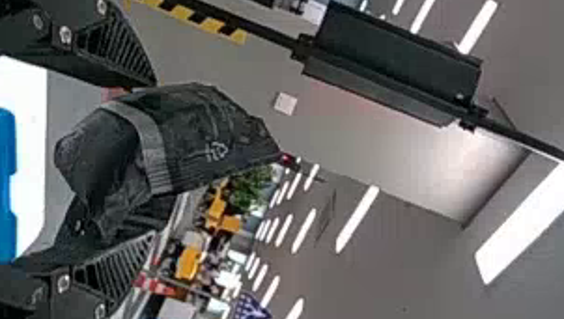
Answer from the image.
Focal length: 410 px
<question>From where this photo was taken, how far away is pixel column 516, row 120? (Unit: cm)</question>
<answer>Close to 276 centimeters.</answer>
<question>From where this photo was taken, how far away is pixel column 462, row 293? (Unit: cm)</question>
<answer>Close to 263 centimeters.</answer>
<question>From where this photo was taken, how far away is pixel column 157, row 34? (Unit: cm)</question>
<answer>Close to 249 centimeters.</answer>
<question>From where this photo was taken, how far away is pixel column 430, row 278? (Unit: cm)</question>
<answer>Close to 307 centimeters.</answer>
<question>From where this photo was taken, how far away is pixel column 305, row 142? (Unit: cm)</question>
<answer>Close to 275 centimeters.</answer>
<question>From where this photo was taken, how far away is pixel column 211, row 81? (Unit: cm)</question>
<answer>Close to 260 centimeters.</answer>
